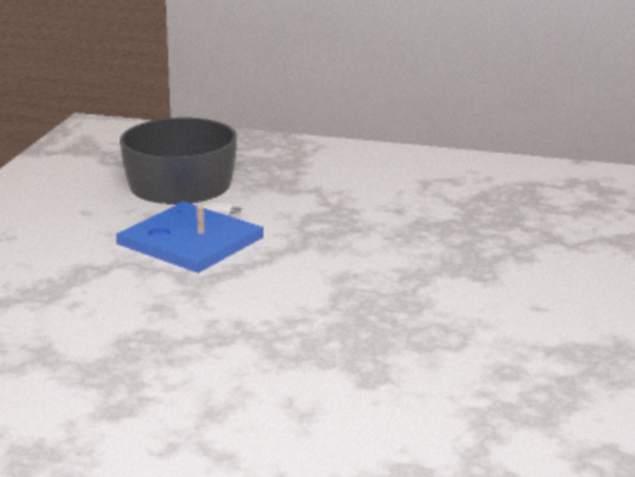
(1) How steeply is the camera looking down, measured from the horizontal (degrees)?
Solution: 25°
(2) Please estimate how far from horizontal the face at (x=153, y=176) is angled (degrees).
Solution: 83°
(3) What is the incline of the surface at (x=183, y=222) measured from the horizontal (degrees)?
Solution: 0°
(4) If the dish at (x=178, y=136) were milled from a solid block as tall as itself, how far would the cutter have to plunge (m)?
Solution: 0.036 meters
